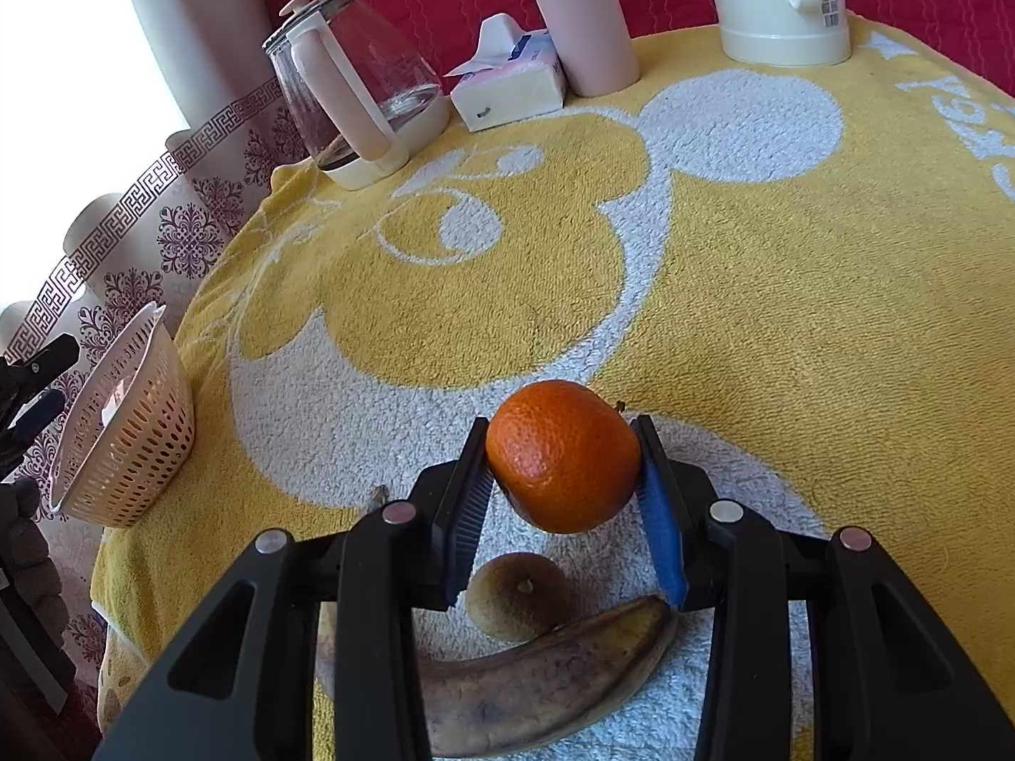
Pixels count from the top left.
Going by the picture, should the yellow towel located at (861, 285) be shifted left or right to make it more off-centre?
right

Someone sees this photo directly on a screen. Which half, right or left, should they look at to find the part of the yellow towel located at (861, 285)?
right

